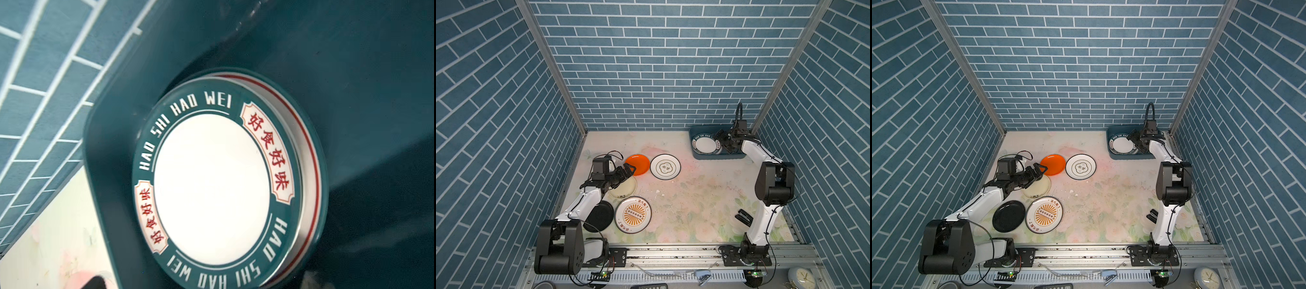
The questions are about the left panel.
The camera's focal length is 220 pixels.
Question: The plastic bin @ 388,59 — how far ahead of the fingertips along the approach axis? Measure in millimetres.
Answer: 106 mm

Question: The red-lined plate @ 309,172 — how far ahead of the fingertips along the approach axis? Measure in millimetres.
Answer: 75 mm

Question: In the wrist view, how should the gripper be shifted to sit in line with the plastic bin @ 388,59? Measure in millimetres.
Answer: Right: 136 mm, up: 79 mm

